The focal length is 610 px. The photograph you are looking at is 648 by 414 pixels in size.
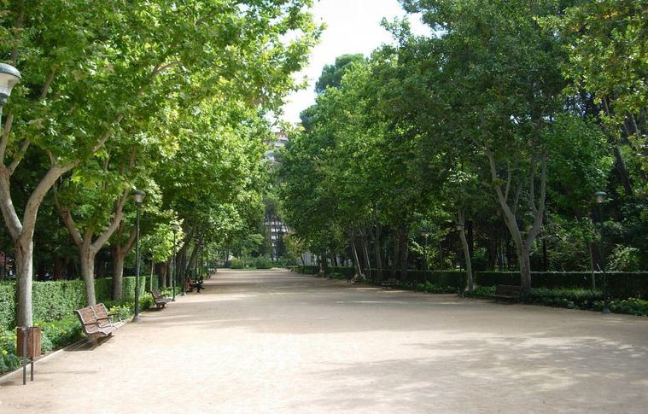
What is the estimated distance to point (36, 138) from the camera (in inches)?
403

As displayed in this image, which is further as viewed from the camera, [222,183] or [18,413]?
[222,183]

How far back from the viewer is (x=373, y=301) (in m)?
26.0

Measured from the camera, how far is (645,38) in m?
12.5

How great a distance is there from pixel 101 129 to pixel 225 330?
21.1ft

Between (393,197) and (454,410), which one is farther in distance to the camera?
(393,197)

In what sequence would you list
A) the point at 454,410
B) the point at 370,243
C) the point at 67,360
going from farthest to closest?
the point at 370,243
the point at 67,360
the point at 454,410

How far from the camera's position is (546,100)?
78.0ft

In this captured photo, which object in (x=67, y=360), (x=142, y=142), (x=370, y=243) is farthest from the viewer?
(x=370, y=243)

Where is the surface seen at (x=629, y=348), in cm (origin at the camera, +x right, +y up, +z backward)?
(558, -259, -1113)

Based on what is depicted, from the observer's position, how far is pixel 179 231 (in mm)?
31656

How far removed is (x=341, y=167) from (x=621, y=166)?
1480 cm

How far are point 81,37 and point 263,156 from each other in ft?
77.6

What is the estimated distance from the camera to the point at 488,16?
23531mm

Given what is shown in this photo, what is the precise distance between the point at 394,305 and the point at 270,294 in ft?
35.8

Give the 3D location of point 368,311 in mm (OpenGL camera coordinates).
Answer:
(1486, -3515, -20422)

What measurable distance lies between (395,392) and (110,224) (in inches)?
579

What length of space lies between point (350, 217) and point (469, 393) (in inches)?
1277

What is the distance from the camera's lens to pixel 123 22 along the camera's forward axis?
37.6 ft

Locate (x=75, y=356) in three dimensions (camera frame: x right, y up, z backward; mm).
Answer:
(-4613, -2774, -11328)

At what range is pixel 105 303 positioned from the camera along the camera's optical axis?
2091 cm

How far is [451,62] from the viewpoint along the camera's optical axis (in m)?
24.9
